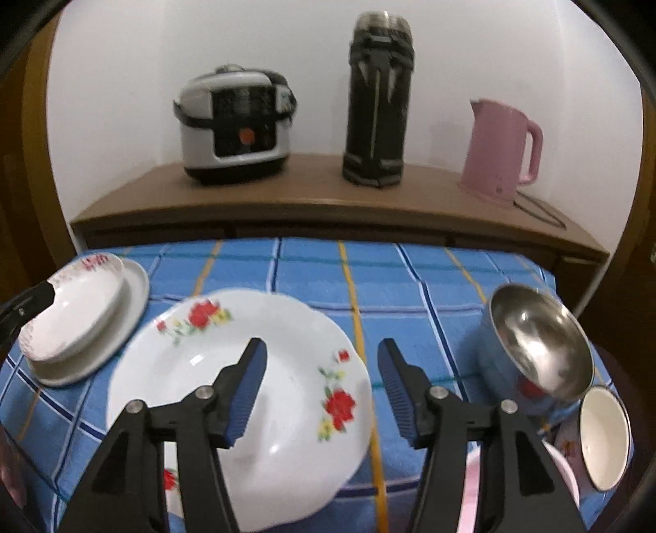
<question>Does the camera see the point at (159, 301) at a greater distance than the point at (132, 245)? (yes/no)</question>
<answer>no</answer>
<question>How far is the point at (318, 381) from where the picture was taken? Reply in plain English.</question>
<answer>Somewhere near 163 millimeters.</answer>
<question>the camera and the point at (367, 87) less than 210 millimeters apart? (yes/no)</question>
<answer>no</answer>
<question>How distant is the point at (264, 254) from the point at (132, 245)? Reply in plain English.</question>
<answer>Around 265 millimeters.</answer>
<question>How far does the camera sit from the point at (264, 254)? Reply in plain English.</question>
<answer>Roughly 297 millimeters from the viewpoint.</answer>
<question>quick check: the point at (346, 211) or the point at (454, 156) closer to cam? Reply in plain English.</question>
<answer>The point at (346, 211), it seems.</answer>
